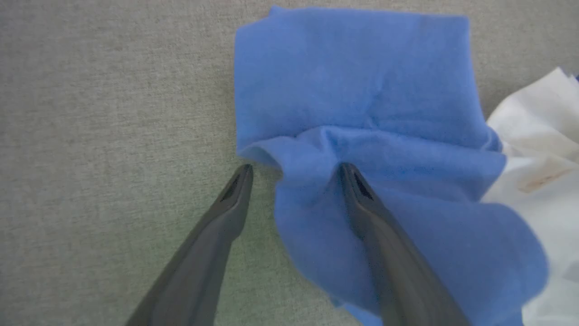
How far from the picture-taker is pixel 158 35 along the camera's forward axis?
11.9cm

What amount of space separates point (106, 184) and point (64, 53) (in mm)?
74

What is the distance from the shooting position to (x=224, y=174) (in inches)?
4.67

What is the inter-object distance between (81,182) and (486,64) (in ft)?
0.859

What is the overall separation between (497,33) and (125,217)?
27.3 centimetres

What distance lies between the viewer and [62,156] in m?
0.108

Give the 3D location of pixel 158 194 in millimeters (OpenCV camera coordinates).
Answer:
(-68, 21, 114)

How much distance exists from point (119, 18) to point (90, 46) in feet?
0.072

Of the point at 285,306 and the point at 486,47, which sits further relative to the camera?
the point at 486,47

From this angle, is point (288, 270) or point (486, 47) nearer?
point (288, 270)

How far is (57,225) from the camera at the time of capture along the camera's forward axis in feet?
0.348

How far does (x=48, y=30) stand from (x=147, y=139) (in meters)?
0.082

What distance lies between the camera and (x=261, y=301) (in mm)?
120

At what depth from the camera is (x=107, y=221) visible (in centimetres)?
11.0

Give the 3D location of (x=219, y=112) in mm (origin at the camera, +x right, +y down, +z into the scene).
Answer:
(-38, -23, 120)

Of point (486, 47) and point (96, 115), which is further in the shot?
point (486, 47)

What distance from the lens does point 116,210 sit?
11.0cm

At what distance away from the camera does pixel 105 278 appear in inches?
4.27

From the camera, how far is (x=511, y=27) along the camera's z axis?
0.161m

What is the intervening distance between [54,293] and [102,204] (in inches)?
2.08

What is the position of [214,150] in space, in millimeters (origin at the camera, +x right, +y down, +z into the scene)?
(-40, -2, 119)
